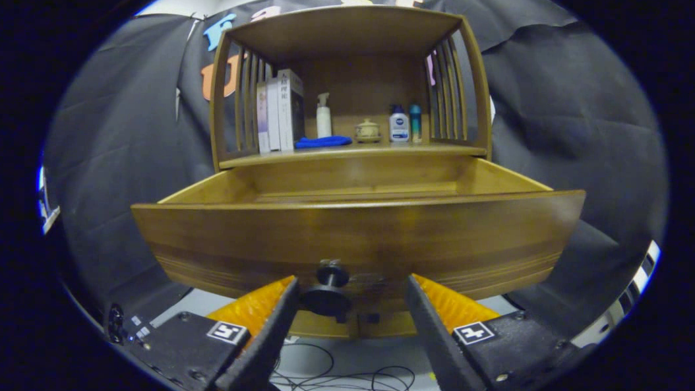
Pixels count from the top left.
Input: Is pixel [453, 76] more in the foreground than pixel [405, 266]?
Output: no
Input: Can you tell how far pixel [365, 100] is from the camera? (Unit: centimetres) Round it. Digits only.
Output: 64
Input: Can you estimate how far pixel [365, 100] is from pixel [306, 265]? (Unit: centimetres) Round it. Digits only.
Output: 65
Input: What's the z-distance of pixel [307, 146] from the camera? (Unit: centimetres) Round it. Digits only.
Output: 55
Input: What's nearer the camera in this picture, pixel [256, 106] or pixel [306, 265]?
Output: pixel [306, 265]
